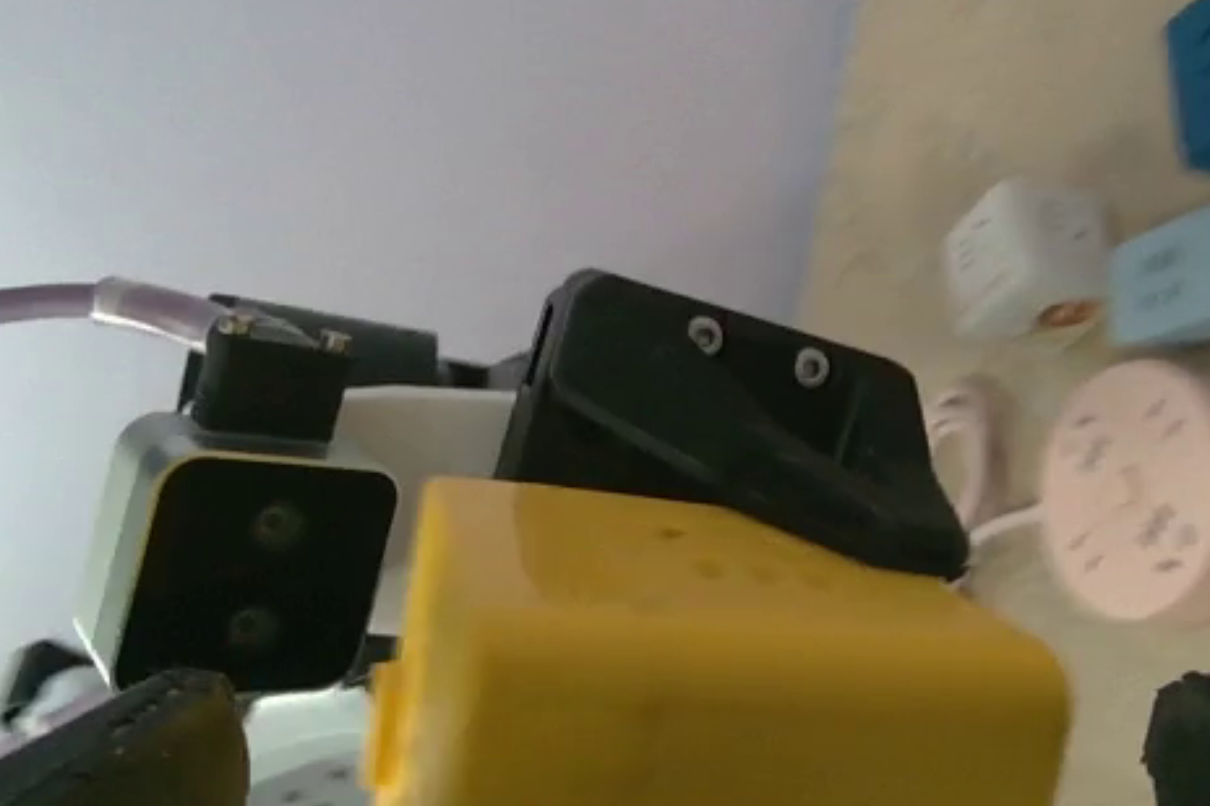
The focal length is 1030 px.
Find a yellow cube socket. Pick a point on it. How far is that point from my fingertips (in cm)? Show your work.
Where the fingertips would meet: pixel (695, 728), depth ≈ 9.6 cm
Yellow cube socket: pixel (702, 757), depth ≈ 8.5 cm
Ahead = object depth - fingertip depth = 8.5 - 9.6 = -1.1 cm
Right of the fingertips ≈ 0.1 cm
Down from the fingertips ≈ -0.1 cm
Total distance = sqrt(ahead^2 + right^2 + down^2) = sqrt((-1.1)^2 + 0.1^2 + (-0.1)^2) = 1.1 cm
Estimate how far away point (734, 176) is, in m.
0.822
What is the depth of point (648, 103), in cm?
79.7
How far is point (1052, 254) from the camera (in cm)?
44.4
